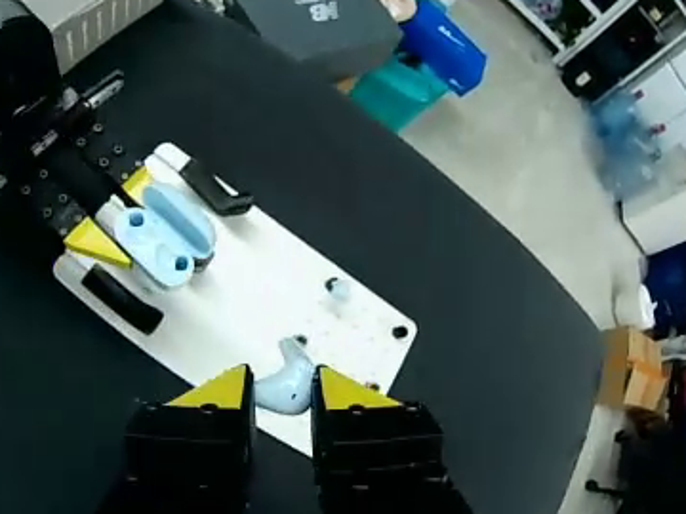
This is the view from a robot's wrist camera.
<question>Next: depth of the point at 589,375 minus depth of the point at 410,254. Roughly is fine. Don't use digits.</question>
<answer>ninety-seven millimetres</answer>
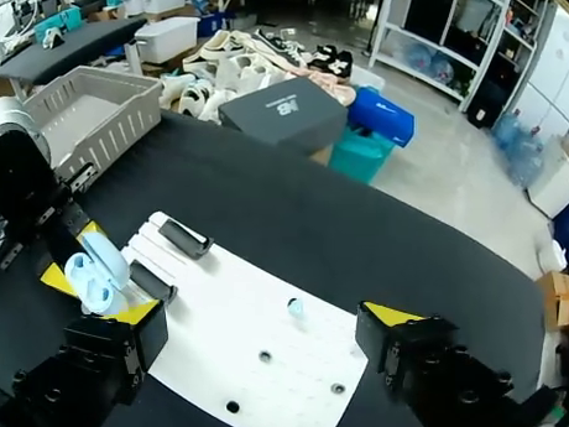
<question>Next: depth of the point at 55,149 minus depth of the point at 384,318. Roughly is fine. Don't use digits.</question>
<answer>two hundred seventy millimetres</answer>
